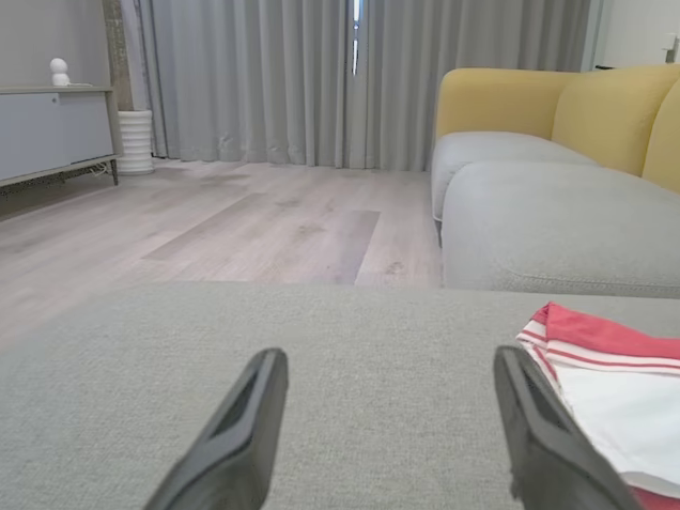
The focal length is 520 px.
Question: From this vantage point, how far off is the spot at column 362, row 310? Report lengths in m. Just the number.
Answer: 0.439

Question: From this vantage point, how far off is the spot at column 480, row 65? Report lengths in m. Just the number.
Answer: 3.528

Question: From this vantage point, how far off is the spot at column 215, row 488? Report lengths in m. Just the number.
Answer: 0.070

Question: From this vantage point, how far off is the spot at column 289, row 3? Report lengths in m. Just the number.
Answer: 3.628

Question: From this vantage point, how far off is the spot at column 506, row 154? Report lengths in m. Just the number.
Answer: 1.787

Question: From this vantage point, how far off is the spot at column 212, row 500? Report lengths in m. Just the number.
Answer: 0.068

